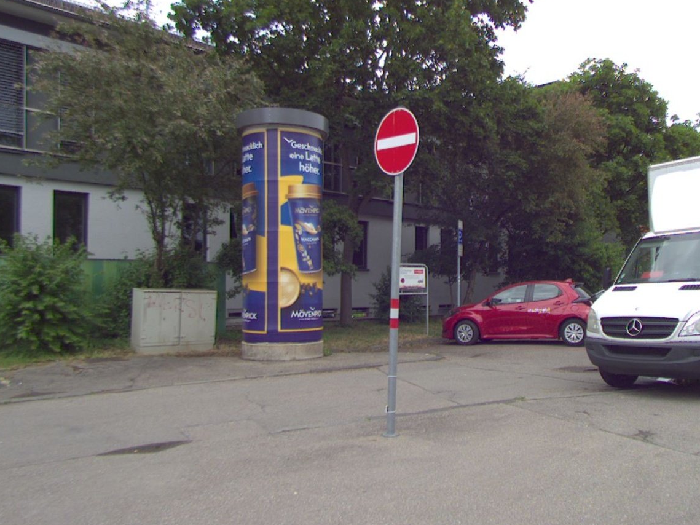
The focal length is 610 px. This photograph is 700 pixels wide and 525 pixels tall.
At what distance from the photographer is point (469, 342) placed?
14.3 metres

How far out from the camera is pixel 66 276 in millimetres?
11479

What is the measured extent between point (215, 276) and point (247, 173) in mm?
4786

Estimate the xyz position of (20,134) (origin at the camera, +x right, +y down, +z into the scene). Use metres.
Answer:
(-7.72, -2.91, 15.51)

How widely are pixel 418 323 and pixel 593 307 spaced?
11.0 metres

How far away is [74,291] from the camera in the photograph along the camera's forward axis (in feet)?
39.3

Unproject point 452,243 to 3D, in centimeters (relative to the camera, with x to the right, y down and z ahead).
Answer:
(376, -69, 2205)

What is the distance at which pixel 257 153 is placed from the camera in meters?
10.7

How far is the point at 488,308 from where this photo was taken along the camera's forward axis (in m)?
14.1

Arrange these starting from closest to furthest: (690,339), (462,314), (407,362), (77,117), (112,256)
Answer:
(690,339)
(407,362)
(77,117)
(462,314)
(112,256)

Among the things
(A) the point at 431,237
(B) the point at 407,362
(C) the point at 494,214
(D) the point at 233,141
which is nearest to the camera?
(B) the point at 407,362

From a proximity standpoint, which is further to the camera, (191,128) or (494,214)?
(494,214)

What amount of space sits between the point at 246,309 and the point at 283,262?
1.06 metres

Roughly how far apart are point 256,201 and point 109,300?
15.0 ft

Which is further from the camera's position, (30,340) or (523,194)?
(523,194)

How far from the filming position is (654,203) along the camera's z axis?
355 inches

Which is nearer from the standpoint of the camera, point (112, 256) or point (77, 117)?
point (77, 117)

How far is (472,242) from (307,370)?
1190 cm

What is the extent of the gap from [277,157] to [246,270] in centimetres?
194

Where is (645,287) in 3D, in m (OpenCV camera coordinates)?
(3.91, 0.31, 7.69)

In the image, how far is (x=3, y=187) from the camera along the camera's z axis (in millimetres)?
15558

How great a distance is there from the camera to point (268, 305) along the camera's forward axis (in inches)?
416

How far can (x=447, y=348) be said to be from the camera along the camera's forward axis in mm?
13112
